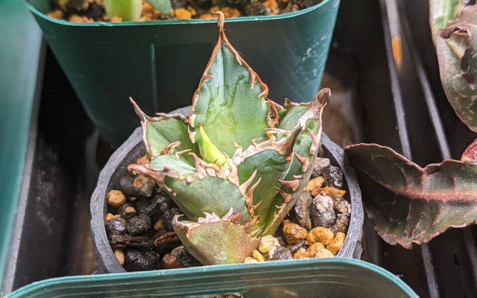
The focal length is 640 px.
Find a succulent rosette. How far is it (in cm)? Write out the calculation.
Location: (231, 157)
Endpoints: (211, 263), (223, 16)
Span in pixels = sqrt((223 - 211)**2 + (263 - 16)**2) = 247 px
True span ~ 6.2 cm
Distance = focal length * true span / span in pixels = 640 * 6.2 / 247 = 16.1 cm
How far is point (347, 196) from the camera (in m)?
0.188
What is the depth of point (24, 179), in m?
0.206
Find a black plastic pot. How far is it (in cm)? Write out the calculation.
Location: (138, 151)
Endpoints: (92, 197), (359, 197)
Span in pixels = 359 - 92 = 267 px
True span ~ 7.6 cm
Distance = focal length * true span / span in pixels = 640 * 7.6 / 267 = 18.2 cm
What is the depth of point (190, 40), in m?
0.201
